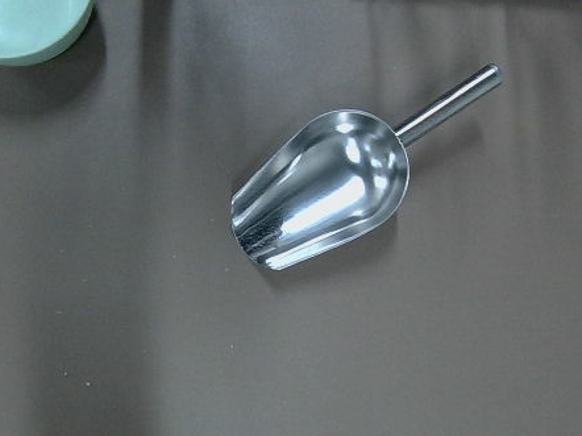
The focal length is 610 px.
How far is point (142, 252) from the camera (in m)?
0.494
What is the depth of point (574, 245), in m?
0.510
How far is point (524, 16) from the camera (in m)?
0.527
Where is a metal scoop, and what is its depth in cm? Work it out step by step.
Pixel: (328, 192)
Opposite edges: (330, 112), (403, 197)
Size in the image = √((403 - 330)² + (197 - 112)²) = 112 px
Actual size ≈ 8.7 cm
Depth = focal length × actual size / size in the image = 610 × 8.7 / 112 = 47.4 cm
